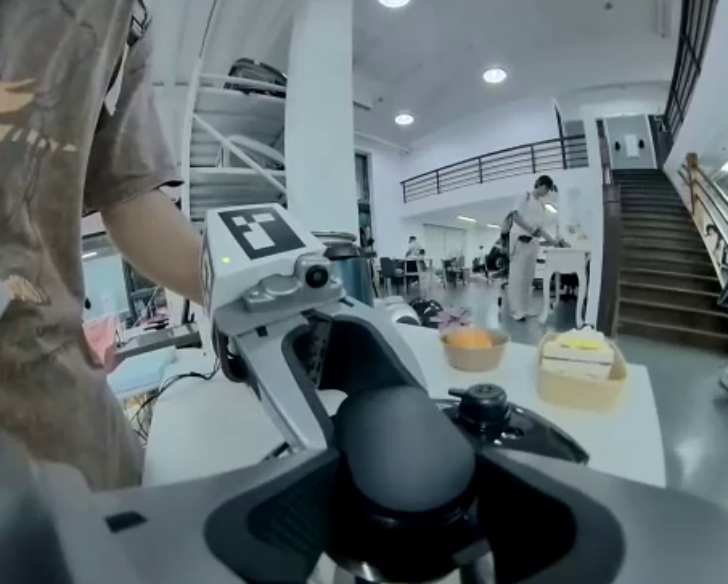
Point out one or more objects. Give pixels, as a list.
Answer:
- small pressure valve (481, 401)
- knob (405, 446)

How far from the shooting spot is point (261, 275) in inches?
6.55

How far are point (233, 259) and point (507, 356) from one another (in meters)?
0.416

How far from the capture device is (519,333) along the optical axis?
187.2cm

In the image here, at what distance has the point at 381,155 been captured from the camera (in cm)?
704.5

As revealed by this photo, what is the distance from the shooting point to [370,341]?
17.5 centimetres

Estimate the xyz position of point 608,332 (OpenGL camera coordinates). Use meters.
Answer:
(2.040, -0.272, -1.398)

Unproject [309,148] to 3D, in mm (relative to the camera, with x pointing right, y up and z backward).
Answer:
(-243, 606, -984)

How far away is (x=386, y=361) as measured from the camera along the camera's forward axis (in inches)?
6.40

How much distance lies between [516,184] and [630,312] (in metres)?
4.979

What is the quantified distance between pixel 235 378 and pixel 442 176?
7.685 m

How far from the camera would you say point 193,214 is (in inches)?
61.06

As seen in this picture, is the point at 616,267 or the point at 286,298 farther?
the point at 616,267

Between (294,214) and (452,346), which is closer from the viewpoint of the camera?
(452,346)

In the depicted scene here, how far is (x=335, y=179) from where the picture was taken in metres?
1.047

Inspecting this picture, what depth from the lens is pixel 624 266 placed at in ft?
5.946

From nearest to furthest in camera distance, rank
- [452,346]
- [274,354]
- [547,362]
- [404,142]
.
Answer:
[274,354] < [547,362] < [452,346] < [404,142]
